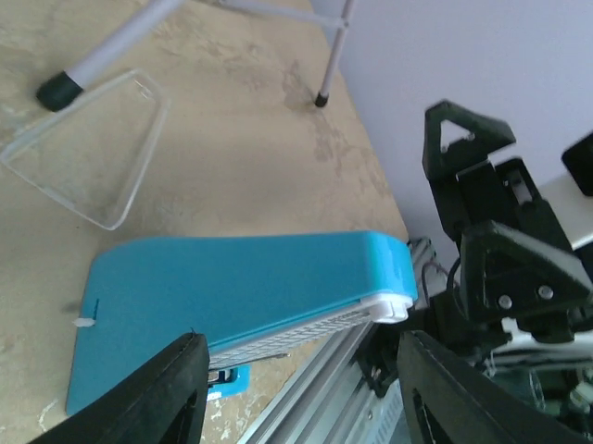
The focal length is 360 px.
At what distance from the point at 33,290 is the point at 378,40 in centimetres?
71.0

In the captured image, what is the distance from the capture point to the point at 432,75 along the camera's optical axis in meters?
0.68

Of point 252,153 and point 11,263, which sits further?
point 252,153

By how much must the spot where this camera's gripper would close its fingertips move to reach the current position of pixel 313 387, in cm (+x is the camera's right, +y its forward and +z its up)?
(1.5, 28.5, -14.0)

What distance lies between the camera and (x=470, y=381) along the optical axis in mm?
63

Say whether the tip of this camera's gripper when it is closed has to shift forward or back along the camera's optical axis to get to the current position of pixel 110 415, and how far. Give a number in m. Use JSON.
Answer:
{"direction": "back", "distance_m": 0.040}

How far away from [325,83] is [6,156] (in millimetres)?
410

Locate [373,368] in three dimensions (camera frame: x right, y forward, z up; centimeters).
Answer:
(9.7, 46.0, -18.6)

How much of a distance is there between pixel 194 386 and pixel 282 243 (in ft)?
0.27

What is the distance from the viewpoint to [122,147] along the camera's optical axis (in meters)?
0.29

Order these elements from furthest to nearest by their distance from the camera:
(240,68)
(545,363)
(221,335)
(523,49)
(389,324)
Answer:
(545,363) > (523,49) > (389,324) > (240,68) > (221,335)

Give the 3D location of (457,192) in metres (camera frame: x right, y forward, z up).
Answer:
(0.121, 0.274, 0.023)

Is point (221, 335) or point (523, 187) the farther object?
point (523, 187)

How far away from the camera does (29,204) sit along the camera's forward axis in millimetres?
226

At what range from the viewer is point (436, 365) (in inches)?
2.75

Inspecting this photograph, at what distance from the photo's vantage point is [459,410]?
0.06 m

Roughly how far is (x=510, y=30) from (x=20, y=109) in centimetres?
69.9

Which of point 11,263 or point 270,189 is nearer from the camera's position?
point 11,263

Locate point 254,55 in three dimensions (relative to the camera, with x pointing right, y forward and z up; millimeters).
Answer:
(-58, 477, 223)

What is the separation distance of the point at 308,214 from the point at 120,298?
28.5 centimetres

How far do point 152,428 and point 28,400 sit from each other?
192 millimetres

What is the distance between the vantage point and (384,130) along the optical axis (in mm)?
753

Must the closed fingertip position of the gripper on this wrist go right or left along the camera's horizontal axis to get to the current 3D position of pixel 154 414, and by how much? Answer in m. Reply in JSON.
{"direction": "left", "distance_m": 0.027}

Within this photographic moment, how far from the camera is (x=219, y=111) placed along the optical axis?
1.280ft

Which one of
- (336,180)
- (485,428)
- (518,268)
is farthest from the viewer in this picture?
(336,180)

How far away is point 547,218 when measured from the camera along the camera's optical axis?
0.23 m

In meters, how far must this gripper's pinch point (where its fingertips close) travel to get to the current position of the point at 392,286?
0.06
